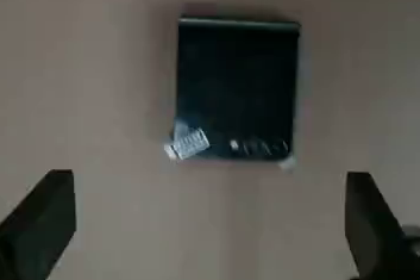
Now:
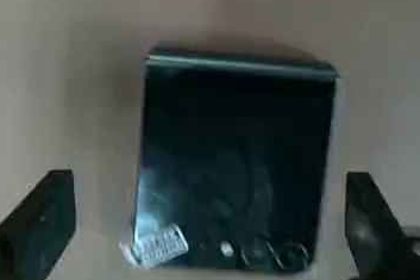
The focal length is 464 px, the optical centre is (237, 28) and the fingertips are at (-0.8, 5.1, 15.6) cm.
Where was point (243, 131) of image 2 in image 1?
[242, 66]
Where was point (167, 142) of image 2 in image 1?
[193, 75]
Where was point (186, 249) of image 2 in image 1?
[207, 145]
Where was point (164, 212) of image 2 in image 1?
[193, 121]
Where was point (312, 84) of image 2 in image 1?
[284, 34]
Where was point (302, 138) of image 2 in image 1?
[280, 69]
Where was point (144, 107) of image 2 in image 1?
[178, 52]
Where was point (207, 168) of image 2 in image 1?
[220, 91]
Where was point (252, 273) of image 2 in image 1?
[252, 159]
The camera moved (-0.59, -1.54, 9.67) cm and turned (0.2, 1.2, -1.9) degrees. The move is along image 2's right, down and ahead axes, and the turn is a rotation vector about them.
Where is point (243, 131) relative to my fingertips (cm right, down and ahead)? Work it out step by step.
Match in image 1: (242, 66)
Lens distortion: small
Corrected for the turn = (242, 66) rotated by (-0.2, -1.2, 1.9) degrees = (231, 68)
Shift in y = 68 - 131 = -63 px
Pixels from centre = 68 - 28 = 40 px
Depth = (focal length * move down - pixels from centre * move ahead) / shift = (464 * (-1.54) - 40 * 9.67) / (-63) = (-714.56 - 386.8) / (-63) = -1101.36 / (-63) = 17.5 cm
Right of the camera = (x - centre x) * depth / focal length = (243 - 237) * 17.5 / 464 = 0.2 cm
Down from the camera = (y - centre y) * depth / focal length = (131 - 28) * 17.5 / 464 = 3.9 cm
Offset = (right, down, depth) - fingertips = (0.2, 3.9, 17.5) - (-0.8, 5.1, 15.6) = (1.0, -1.2, 1.9) cm
Would the fingertips close on that exact spot? no
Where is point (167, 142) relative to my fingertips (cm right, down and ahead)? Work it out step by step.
Match in image 1: (193, 75)
Lens distortion: small
Corrected for the turn = (193, 75) rotated by (-0.2, -1.2, 1.9) degrees = (182, 75)
Shift in y = 75 - 142 = -67 px
Pixels from centre = 75 - 28 = 47 px
Depth = (focal length * move down - pixels from centre * move ahead) / shift = (464 * (-1.54) - 47 * 9.67) / (-67) = (-714.56 - 454.49) / (-67) = -1169.05 / (-67) = 17.4 cm
Right of the camera = (x - centre x) * depth / focal length = (167 - 237) * 17.4 / 464 = -2.6 cm
Down from the camera = (y - centre y) * depth / focal length = (142 - 28) * 17.4 / 464 = 4.3 cm
Offset = (right, down, depth) - fingertips = (-2.6, 4.3, 17.4) - (-0.8, 5.1, 15.6) = (-1.8, -0.8, 1.8) cm
Would the fingertips close on that exact spot? no
